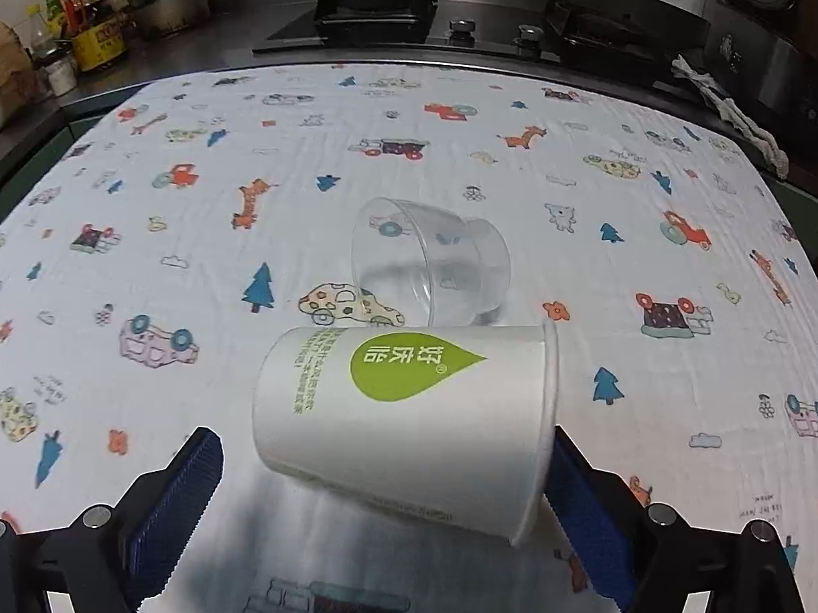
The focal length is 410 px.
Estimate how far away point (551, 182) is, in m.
0.25
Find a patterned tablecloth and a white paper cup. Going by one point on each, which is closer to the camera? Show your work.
Patterned tablecloth: pixel (107, 237), depth ≈ 25.0 cm
White paper cup: pixel (409, 424), depth ≈ 10.1 cm
Comparison: 10.1 < 25.0
Closer to the camera: white paper cup
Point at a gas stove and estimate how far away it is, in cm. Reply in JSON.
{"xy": [376, 10], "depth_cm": 59.2}
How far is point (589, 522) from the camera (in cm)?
7.6
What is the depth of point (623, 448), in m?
0.15
